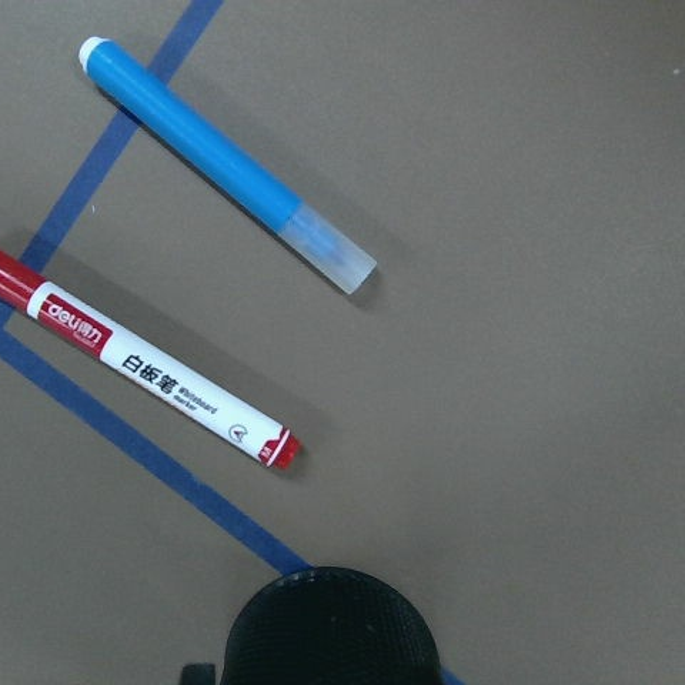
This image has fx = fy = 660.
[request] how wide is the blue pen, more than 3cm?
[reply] no
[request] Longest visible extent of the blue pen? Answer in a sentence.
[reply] The object referred to as the blue pen is roughly 13.2cm long.
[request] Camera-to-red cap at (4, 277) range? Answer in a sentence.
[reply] Seen from the camera, the red cap at (4, 277) lies at a depth of 24.7cm.
